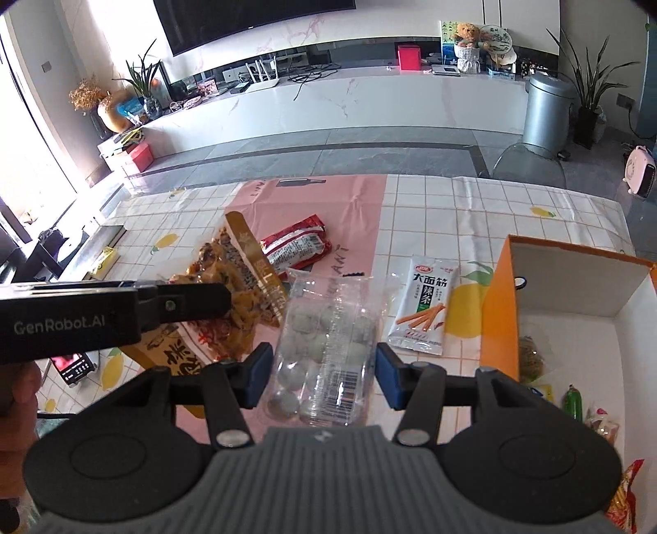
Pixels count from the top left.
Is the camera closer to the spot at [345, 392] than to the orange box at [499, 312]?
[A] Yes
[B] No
[A]
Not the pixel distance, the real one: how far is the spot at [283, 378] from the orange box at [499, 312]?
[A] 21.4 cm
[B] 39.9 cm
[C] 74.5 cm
[A]
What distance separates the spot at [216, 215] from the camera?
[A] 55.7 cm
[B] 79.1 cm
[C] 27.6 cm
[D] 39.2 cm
[A]
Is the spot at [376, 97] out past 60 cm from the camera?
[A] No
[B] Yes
[B]
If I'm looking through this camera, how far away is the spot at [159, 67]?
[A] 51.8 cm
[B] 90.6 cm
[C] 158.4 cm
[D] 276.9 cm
[C]
